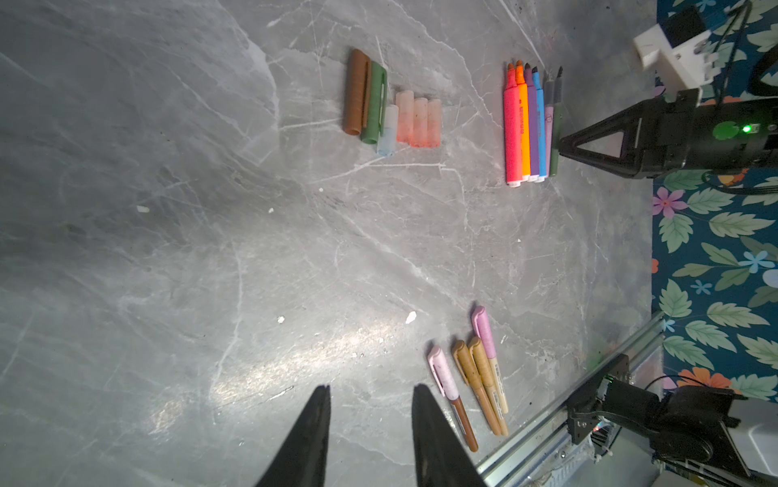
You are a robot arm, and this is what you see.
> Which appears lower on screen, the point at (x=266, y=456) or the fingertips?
the point at (x=266, y=456)
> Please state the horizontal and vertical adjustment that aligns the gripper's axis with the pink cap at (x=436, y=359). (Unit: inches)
right 2.5 and down 4.9
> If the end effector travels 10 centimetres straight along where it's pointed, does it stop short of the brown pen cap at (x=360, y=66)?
yes
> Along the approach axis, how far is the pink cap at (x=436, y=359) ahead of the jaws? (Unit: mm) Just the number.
130
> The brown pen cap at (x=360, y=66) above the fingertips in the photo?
yes
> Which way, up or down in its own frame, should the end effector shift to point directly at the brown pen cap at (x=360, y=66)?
up
